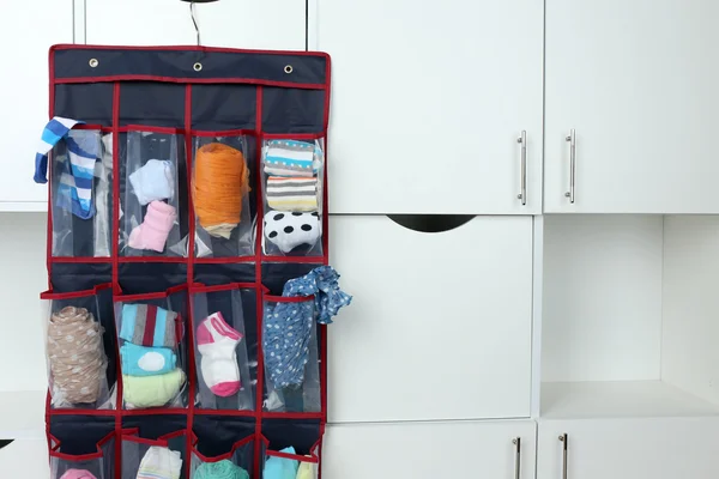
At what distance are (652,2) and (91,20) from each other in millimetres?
1456

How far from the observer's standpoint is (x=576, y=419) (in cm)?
160

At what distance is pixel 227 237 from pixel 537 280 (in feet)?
2.70

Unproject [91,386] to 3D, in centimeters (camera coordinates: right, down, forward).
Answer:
(-64, 35, 142)

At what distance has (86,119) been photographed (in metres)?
1.46

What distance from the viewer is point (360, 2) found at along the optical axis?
1498 millimetres

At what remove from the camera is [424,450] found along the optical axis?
5.07 ft

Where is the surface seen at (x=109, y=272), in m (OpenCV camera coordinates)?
(-0.62, 0.08, 1.47)

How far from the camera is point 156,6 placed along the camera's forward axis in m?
1.46

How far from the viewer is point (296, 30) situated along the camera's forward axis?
1491 mm

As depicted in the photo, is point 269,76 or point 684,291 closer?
point 269,76

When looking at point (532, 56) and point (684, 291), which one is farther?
point (684, 291)

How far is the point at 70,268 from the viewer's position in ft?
4.80

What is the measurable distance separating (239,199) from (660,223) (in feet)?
4.70

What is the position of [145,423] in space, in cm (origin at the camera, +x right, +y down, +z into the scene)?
(-54, 46, 148)

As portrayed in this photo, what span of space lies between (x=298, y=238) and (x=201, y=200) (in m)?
0.25

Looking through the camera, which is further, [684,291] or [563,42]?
[684,291]

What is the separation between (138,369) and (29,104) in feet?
2.32

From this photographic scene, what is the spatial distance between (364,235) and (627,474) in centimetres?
98

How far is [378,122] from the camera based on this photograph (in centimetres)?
151

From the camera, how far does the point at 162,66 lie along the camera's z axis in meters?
1.46
